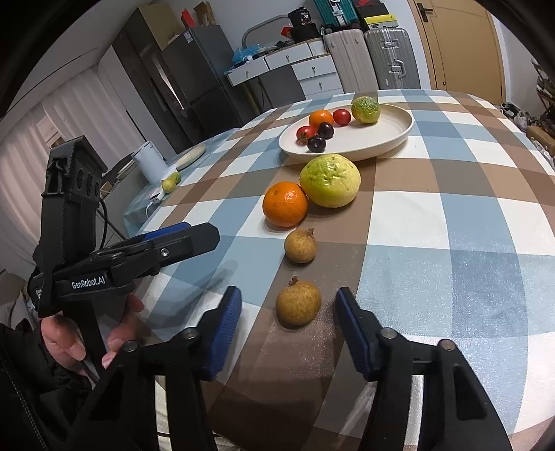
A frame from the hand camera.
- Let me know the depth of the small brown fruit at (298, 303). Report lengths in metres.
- 0.118 m or so.
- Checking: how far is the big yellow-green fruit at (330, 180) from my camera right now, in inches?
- 6.4 in or so.
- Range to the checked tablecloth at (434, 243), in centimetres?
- Close to 13.0 cm.
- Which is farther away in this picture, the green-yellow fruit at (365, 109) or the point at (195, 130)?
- the point at (195, 130)
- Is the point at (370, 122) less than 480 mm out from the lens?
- Yes.
